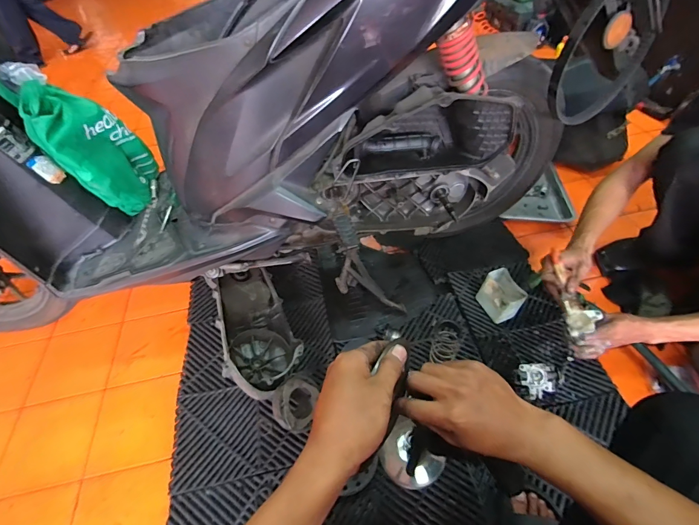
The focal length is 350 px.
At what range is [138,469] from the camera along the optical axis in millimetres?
748

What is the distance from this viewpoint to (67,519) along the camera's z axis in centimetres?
71.0

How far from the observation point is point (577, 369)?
2.709 feet

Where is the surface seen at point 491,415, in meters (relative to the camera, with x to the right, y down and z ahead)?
(0.134, 0.145, 0.326)

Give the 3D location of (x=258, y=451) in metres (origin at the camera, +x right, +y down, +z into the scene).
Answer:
(-0.202, 0.419, 0.765)

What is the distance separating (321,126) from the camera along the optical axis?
56.2 cm

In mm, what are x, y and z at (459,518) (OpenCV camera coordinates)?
(211, 488, 660)

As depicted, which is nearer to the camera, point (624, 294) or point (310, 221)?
point (310, 221)

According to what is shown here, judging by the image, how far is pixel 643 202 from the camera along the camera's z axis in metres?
1.125

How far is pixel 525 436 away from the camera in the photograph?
0.329m

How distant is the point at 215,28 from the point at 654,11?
2.685ft

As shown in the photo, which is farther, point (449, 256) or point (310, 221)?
point (449, 256)

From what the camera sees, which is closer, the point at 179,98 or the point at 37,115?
the point at 179,98

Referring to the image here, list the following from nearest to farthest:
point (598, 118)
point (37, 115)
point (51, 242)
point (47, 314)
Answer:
point (37, 115)
point (51, 242)
point (47, 314)
point (598, 118)

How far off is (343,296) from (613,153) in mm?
1100

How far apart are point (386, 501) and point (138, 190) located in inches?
34.27

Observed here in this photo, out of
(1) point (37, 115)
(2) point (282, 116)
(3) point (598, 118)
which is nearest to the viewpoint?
(2) point (282, 116)

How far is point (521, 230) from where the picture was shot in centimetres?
112.1

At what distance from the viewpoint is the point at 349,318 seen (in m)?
0.918

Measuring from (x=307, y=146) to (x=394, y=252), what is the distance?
1.978 ft

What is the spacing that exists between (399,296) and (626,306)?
1.983 feet

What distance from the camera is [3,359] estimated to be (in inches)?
38.30

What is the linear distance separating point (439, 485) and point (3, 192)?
1.016m
